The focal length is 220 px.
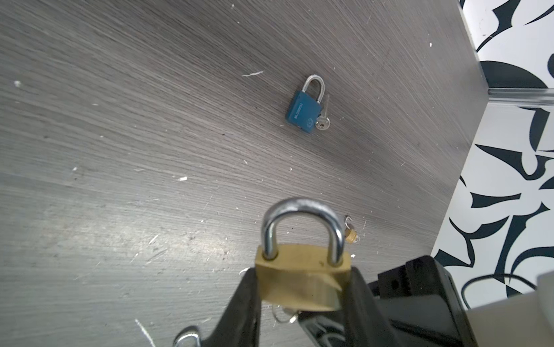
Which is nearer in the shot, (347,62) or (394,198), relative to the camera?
(347,62)

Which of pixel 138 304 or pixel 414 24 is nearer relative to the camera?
pixel 138 304

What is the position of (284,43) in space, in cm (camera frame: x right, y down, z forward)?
(0.9, -13.2, 23.2)

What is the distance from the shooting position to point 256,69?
0.225 meters

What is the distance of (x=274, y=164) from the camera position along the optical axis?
0.268 metres

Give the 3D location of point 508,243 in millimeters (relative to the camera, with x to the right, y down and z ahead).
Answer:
(606, 171, 539)

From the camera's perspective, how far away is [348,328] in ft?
0.254

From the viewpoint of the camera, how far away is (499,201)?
0.566 m

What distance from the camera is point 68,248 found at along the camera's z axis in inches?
7.69

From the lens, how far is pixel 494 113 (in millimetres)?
610

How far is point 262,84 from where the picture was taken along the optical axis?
0.764 ft

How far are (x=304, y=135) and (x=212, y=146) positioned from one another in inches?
4.51

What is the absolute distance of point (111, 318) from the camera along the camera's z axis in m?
0.227

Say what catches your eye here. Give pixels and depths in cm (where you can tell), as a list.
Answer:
- blue padlock [302, 112]: 25.1 cm
- key [285, 317]
- brass padlock [301, 277]: 8.5 cm

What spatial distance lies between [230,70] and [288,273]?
0.186 meters

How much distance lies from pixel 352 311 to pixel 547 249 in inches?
29.80

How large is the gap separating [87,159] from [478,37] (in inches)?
29.75
